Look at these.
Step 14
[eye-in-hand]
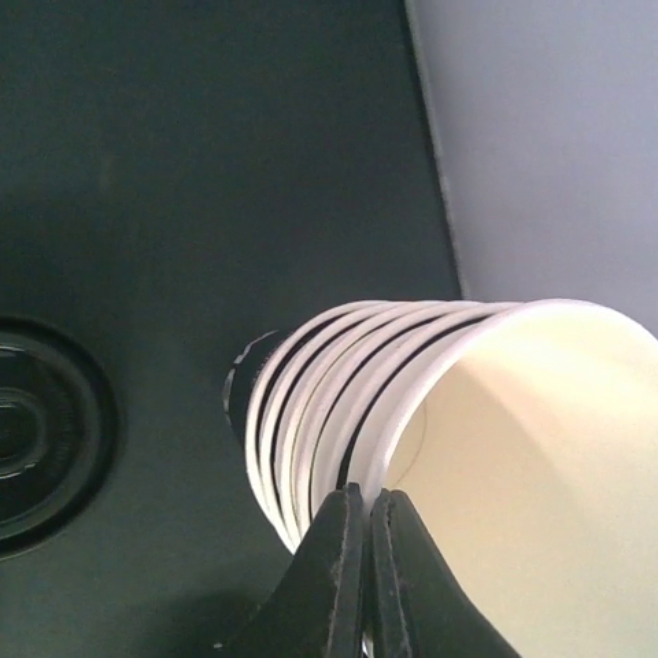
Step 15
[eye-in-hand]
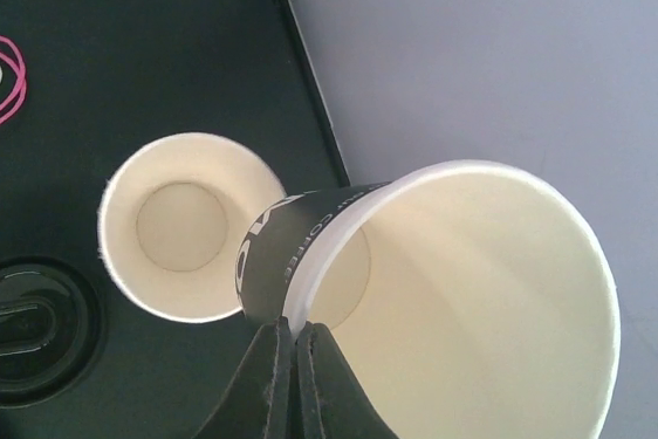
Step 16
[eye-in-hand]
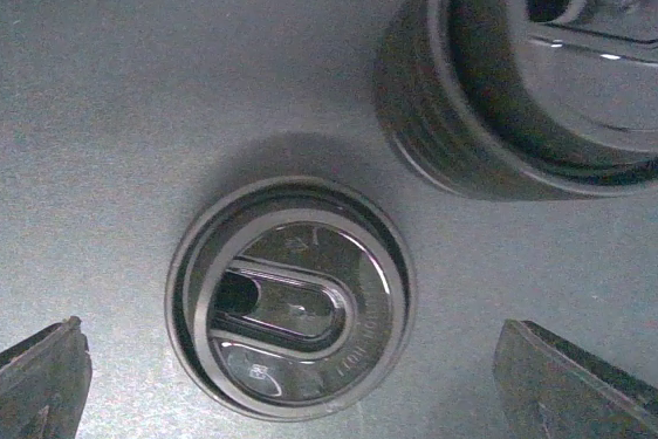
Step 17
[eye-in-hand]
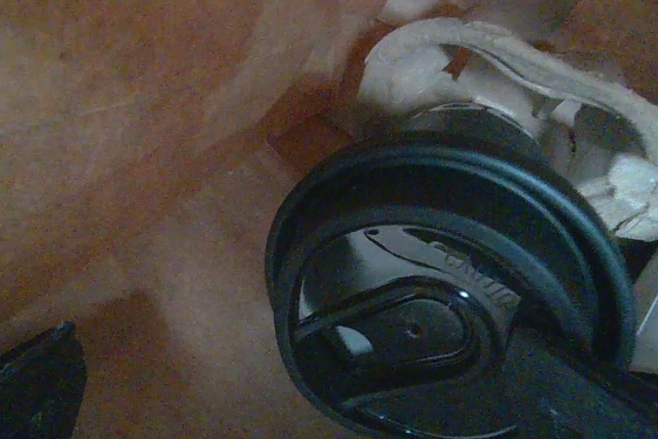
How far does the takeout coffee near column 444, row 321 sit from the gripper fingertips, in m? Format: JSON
{"estimate_m": 0.033}
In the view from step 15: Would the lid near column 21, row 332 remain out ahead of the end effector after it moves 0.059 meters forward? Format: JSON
{"estimate": true}
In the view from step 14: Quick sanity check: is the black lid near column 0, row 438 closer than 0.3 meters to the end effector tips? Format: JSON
{"estimate": true}
